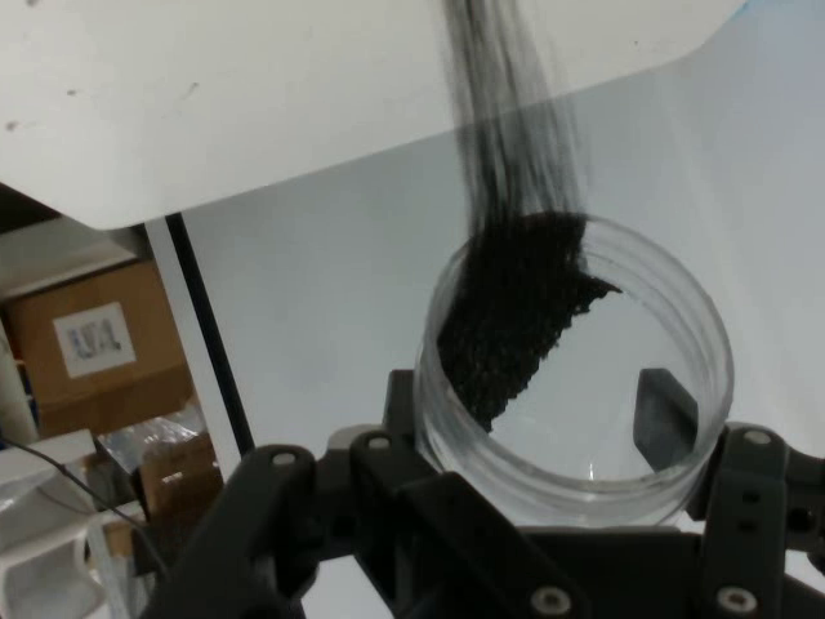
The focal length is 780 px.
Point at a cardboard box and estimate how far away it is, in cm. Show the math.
Position in the image: (92, 342)
Opposite edges: (79, 281), (122, 426)
Size in the image = sqrt((122 - 79)**2 + (426 - 281)**2) = 151 px
True size ~ 23.0 cm
Depth = focal length * true size / size in the image = 780 * 23.0 / 151 = 118.8 cm
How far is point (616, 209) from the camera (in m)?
1.006
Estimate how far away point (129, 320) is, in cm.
118.4
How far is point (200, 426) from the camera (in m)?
1.217
